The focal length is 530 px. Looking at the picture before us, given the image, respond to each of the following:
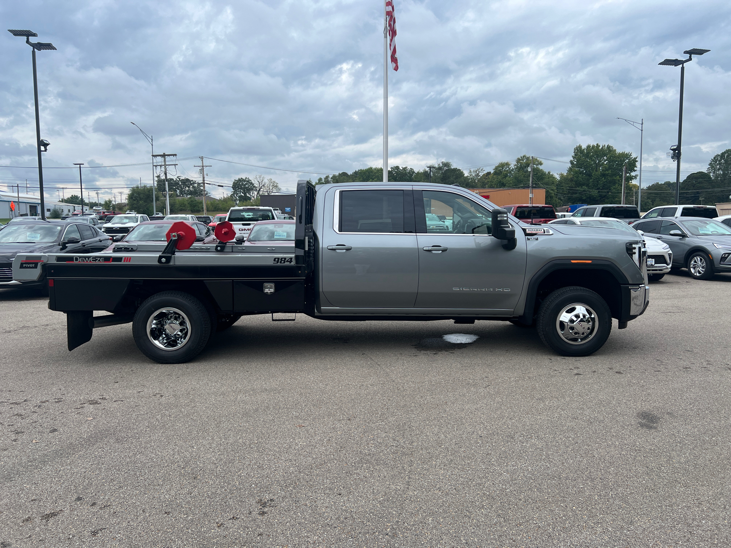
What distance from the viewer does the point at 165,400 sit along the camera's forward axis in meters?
4.72

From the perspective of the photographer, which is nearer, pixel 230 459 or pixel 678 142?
pixel 230 459

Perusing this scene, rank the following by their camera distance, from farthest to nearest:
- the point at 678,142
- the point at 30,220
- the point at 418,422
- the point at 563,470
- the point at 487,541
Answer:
the point at 678,142, the point at 30,220, the point at 418,422, the point at 563,470, the point at 487,541

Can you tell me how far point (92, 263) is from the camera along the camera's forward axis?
5707 millimetres

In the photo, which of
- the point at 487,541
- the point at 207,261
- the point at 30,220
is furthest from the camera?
the point at 30,220

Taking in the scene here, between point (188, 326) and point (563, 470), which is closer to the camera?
point (563, 470)

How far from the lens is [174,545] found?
265 cm

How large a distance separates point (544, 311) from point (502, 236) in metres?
1.03

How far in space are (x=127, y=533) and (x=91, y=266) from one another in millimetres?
3696

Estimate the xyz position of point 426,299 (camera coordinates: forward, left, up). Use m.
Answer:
(5.95, -0.68, -0.29)

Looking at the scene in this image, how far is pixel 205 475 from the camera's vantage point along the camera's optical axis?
3357mm

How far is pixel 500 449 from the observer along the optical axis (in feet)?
12.1

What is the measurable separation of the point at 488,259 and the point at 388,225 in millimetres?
1182

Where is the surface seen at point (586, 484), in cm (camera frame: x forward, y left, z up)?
(322, -135, -129)

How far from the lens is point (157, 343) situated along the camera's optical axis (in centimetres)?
581

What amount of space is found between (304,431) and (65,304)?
133 inches

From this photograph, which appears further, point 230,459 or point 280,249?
point 280,249

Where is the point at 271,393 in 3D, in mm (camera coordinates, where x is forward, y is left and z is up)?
(4898, 874, -1112)

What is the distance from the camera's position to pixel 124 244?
835 cm

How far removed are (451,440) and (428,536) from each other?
3.85 feet

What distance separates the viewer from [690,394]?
4801 mm

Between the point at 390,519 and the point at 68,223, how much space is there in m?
12.5

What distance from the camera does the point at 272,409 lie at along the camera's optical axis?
4484 mm
